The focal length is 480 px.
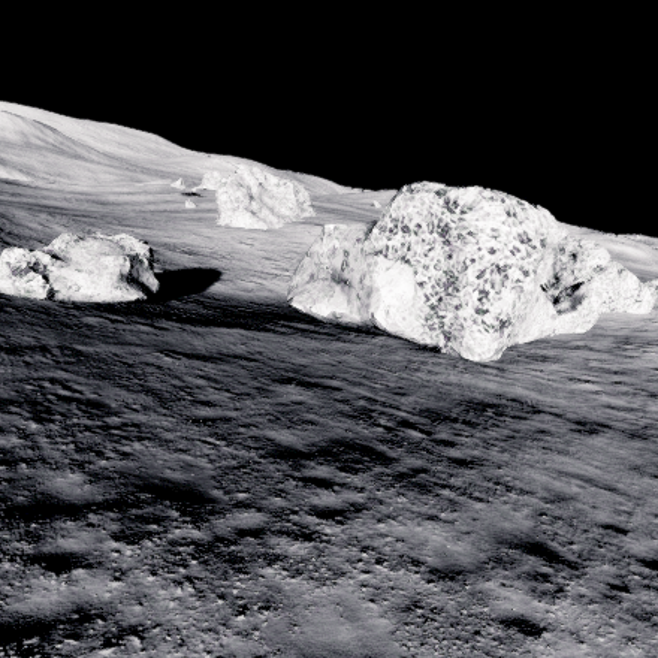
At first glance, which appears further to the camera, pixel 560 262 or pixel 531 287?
pixel 560 262

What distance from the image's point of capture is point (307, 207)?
7586cm

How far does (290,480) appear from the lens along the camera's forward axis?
8.50 m

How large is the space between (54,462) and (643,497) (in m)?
11.9

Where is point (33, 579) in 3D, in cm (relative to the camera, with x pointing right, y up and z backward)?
(-328, -283, -550)

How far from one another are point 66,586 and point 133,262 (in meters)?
19.2

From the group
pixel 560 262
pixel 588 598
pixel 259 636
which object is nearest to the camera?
pixel 259 636

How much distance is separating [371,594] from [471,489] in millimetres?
4021

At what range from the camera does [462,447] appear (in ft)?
36.8

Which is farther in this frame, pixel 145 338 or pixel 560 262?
pixel 560 262

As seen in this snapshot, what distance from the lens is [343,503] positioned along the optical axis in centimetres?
798

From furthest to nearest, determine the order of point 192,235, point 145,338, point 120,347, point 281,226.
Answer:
point 281,226 → point 192,235 → point 145,338 → point 120,347

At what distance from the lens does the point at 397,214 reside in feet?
71.4

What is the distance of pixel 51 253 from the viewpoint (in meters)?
20.8

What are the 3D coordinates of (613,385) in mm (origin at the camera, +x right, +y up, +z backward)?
(12466, -2428, -19462)

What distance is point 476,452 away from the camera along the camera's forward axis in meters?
11.1

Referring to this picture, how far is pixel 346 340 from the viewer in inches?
874

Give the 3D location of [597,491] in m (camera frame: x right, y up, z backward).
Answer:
(6.11, -3.68, -9.93)

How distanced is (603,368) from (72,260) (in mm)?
24187

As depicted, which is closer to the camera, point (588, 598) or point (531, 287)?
point (588, 598)

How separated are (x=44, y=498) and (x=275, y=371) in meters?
8.58

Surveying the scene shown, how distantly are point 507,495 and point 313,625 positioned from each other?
545 cm

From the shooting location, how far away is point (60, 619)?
5.00 metres
